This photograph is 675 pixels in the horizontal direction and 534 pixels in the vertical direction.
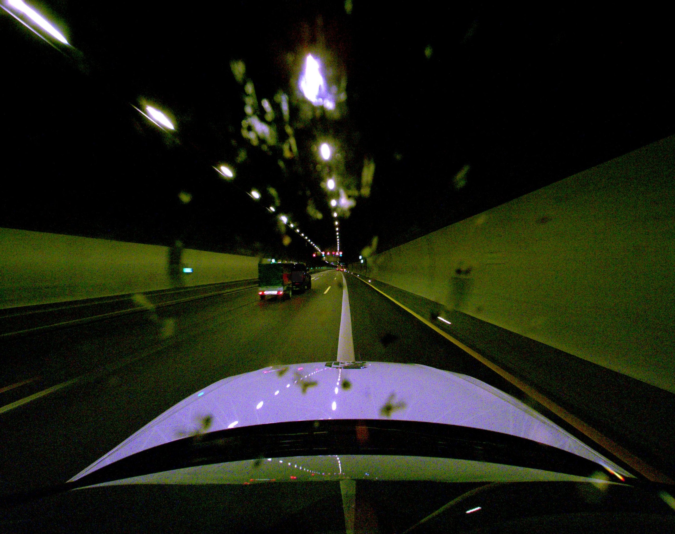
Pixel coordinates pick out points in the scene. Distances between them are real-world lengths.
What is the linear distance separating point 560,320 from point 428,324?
2750 millimetres

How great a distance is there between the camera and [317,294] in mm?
14572

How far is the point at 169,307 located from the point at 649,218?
12834 mm

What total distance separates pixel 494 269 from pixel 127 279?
18423 mm

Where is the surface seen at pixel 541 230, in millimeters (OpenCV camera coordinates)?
(4009, -691, 5097)

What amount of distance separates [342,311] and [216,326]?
401 cm

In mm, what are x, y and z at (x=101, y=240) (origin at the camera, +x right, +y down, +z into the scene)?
(-12457, -1282, 13066)

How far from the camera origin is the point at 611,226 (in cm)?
378

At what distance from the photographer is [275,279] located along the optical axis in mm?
10672

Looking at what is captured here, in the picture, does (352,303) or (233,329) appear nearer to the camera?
(233,329)

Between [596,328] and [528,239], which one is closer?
[596,328]

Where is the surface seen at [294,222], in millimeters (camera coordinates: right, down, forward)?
(-6548, -5894, 34848)

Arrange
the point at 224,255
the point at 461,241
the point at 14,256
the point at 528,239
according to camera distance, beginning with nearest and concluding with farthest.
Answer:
the point at 528,239, the point at 461,241, the point at 14,256, the point at 224,255

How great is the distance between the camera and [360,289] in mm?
17676

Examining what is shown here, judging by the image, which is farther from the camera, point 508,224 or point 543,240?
point 508,224

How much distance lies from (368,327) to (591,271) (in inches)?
173

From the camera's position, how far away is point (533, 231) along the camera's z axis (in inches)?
209

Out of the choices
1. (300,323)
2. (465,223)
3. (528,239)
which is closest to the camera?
(528,239)

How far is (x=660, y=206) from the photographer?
317 cm

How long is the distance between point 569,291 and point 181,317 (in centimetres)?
966

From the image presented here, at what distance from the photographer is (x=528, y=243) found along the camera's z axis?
552cm

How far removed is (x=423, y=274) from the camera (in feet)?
43.2

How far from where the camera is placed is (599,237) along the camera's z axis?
3.98 metres
